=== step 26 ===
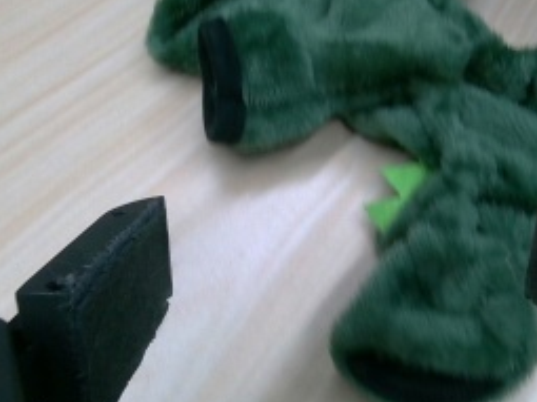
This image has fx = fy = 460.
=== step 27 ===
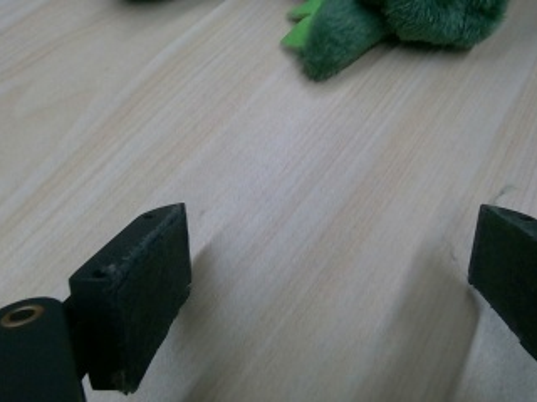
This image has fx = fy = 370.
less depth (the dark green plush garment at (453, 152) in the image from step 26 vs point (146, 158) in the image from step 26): the dark green plush garment at (453, 152) in the image from step 26
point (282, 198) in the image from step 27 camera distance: 0.116 meters
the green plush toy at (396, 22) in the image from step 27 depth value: 0.129 meters
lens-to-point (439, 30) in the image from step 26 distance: 0.181 meters
